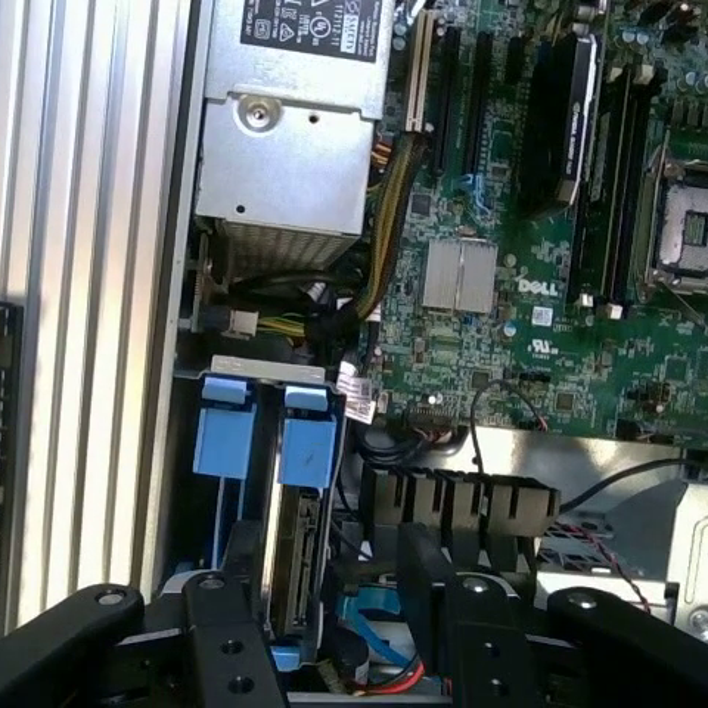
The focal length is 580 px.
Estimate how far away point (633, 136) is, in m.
0.37
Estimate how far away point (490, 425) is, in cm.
37.8
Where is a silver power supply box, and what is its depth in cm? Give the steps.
Pixel: (295, 74)
Edges: (203, 128), (372, 142)
Span in pixels = sqrt((372 - 203)**2 + (142 - 128)**2) = 170 px
Actual span ~ 6.3 cm
Distance = focal length * actual span / span in pixels = 580 * 6.3 / 170 = 21.5 cm
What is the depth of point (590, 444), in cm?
39.3
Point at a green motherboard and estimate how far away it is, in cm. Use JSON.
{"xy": [663, 369], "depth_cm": 38.2}
